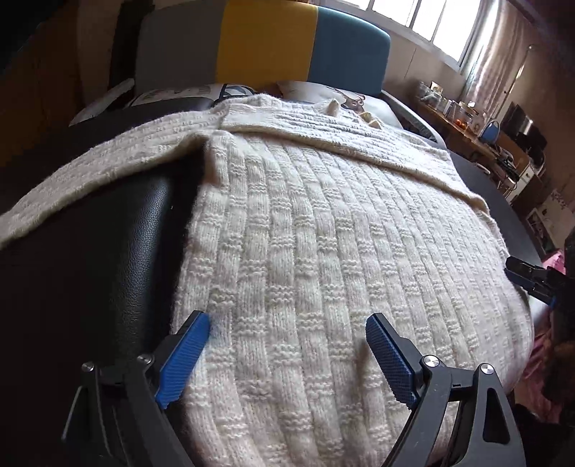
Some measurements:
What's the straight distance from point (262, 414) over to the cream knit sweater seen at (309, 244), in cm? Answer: Just about 10.9cm.
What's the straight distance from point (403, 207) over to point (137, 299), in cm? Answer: Just about 26.0cm.
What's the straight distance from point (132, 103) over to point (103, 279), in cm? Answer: Just about 72.1cm.
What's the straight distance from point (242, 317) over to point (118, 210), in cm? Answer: Just about 15.9cm.
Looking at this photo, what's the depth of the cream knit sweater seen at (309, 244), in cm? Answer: Its depth is about 14.9cm.
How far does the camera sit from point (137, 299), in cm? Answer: About 12.5cm.
